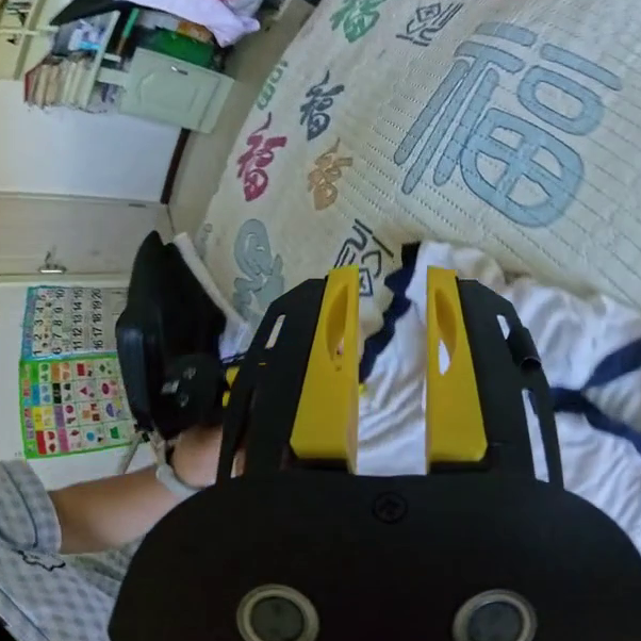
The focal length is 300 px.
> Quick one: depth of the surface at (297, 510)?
About 51mm
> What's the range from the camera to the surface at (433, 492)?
About 49mm
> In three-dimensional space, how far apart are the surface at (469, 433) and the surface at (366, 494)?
About 28mm
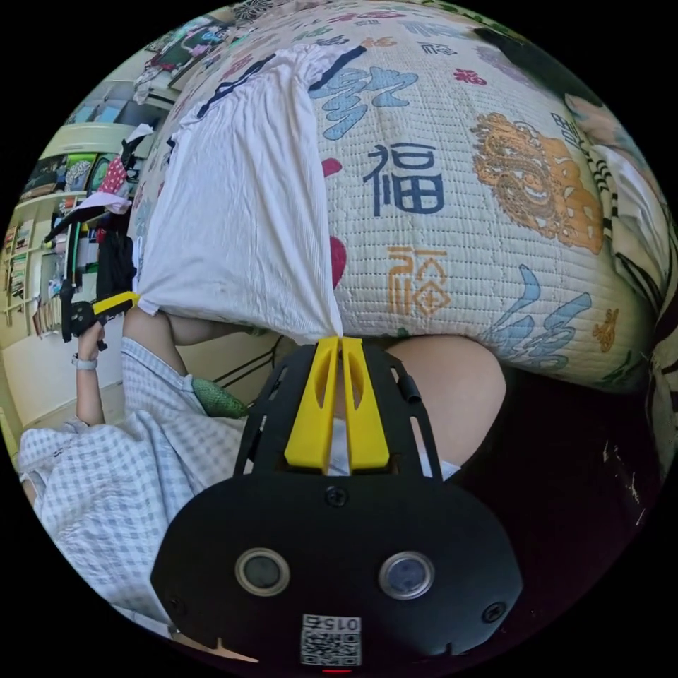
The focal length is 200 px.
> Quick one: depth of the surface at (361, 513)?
About 40mm
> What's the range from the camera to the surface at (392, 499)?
About 43mm
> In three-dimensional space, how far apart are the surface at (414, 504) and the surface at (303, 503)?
About 30mm
